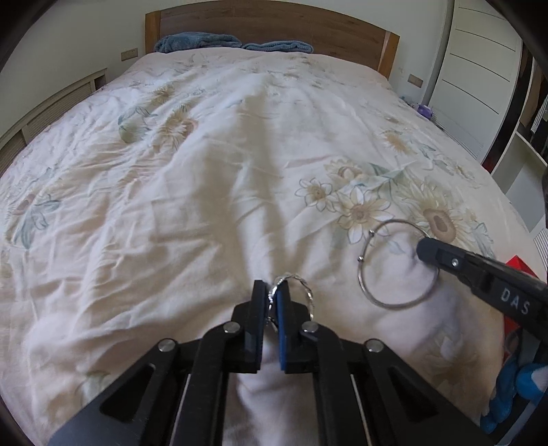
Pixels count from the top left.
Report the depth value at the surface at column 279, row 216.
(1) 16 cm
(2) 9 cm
1
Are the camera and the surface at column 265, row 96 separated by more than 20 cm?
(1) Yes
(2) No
1
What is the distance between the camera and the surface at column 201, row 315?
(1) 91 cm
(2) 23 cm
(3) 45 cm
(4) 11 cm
4
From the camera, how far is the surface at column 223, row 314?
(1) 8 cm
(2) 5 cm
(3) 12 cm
3
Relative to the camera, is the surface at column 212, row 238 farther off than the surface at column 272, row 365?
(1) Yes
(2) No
1
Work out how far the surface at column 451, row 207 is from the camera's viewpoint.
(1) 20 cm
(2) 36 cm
1
